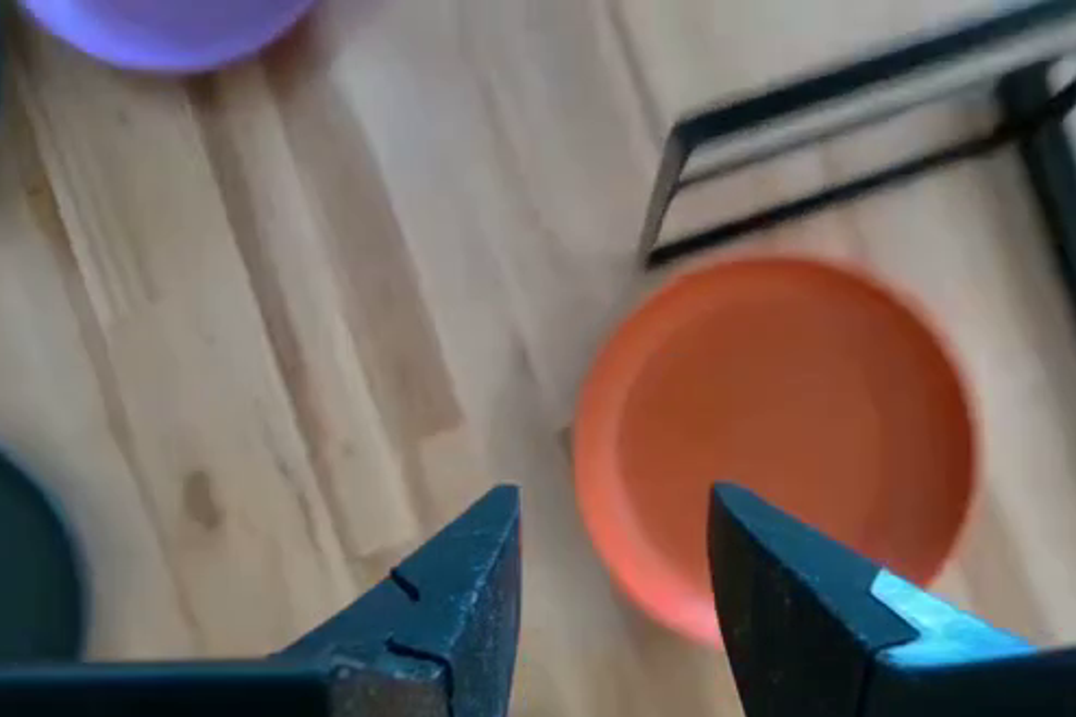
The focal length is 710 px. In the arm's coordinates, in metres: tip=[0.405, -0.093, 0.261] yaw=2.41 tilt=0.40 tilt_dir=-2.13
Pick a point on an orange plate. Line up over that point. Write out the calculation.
Orange plate: at (780, 436)
Going straight down, the gripper lands at: (610, 444)
Error right in the image ≈ 0.089 m
Error up in the image ≈ 0.004 m
Image right, in the arm's axes = (cos(yaw), sin(yaw)) = (cos(2.41), sin(2.41)) = (-0.744, 0.668)
Image up, in the arm's axes = (-sin(yaw), cos(yaw)) = (-0.668, -0.744)
Move = error right * image right + error up * image up = 0.089 * (-0.744, 0.668) + 0.004 * (-0.668, -0.744) = (-0.069, 0.056) m
New position = tip + move = (0.405, -0.093) + (-0.069, 0.056) = (0.336, -0.037) m
Length of the move = sqrt((-0.069)^2 + 0.056^2) = 0.089 m
Lined up already (within 0.02 m)? 0.089 >= 0.02, so no
